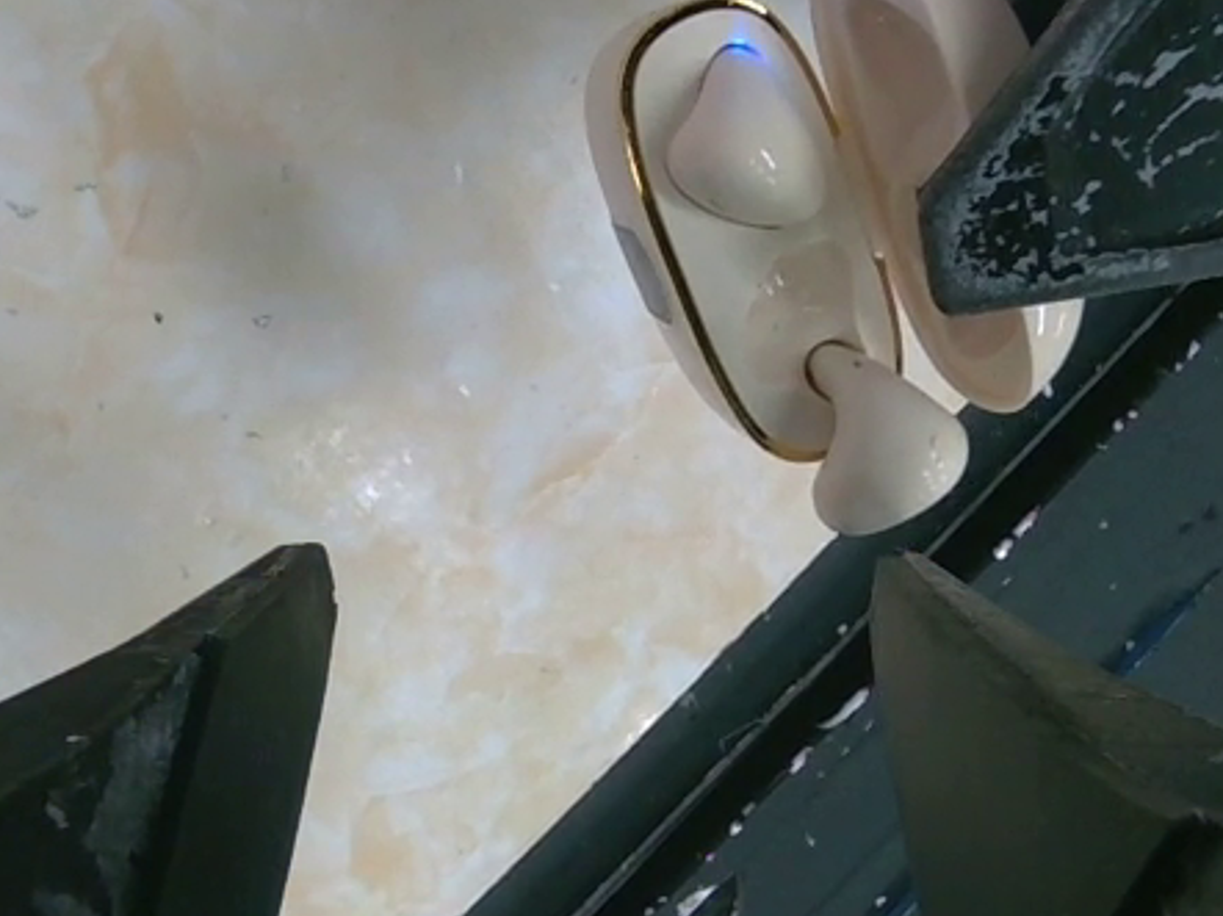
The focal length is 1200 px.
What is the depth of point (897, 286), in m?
0.132
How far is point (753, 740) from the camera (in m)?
0.307
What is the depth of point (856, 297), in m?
0.135
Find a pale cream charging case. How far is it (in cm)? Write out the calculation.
Position in the image: (756, 184)
Opposite edges: (773, 15), (954, 479)
Size in the image = sqrt((954 - 773)^2 + (479 - 15)^2) = 498 px
Real size ≈ 5.3 cm
Distance = focal length * real size / size in the image = 1200 * 5.3 / 498 = 12.8 cm
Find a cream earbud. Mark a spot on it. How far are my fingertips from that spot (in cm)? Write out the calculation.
Where the fingertips would meet: at (592, 587), depth ≈ 14.9 cm
Cream earbud: at (895, 452), depth ≈ 12.8 cm
Forward = object depth - fingertip depth = 12.8 - 14.9 = -2.1 cm
Right of the fingertips ≈ 3.2 cm
Down from the fingertips ≈ -1.7 cm
Straight-line distance = sqrt(forward^2 + right^2 + down^2) = sqrt((-2.1)^2 + 3.2^2 + (-1.7)^2) = 4.2 cm
